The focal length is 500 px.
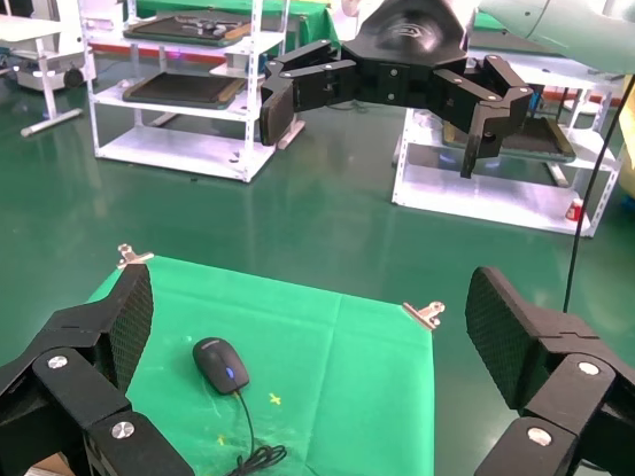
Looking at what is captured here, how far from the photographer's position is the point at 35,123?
11.612 feet

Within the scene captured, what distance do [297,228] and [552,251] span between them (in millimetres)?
1354

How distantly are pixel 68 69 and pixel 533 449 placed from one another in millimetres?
4886

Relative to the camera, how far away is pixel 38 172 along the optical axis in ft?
9.513

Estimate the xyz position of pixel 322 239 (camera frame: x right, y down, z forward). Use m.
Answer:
(0.019, 0.007, 2.590)

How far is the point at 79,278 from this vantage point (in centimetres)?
210.2

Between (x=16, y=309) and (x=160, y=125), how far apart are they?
211.5cm

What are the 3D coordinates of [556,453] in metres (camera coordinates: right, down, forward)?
(0.038, 0.035, 0.082)

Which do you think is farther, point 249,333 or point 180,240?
point 180,240

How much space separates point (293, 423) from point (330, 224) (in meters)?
2.068

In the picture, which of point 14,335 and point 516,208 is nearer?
point 14,335

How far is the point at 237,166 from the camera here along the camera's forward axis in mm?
3152

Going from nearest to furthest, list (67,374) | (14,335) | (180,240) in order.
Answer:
(67,374) → (14,335) → (180,240)

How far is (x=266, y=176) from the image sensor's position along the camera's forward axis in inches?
125.15

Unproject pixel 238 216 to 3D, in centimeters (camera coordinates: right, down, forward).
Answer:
(-43.5, -11.8, 270.4)

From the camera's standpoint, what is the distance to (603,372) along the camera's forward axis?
10.6 centimetres

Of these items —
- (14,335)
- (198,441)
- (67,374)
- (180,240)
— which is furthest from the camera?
(180,240)

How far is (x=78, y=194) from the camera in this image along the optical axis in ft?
8.973

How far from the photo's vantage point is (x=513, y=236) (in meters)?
2.817

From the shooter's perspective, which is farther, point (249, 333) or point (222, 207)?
point (222, 207)

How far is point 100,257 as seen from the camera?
2.239 metres

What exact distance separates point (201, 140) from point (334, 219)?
128.1 cm

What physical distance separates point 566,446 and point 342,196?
116.69 inches
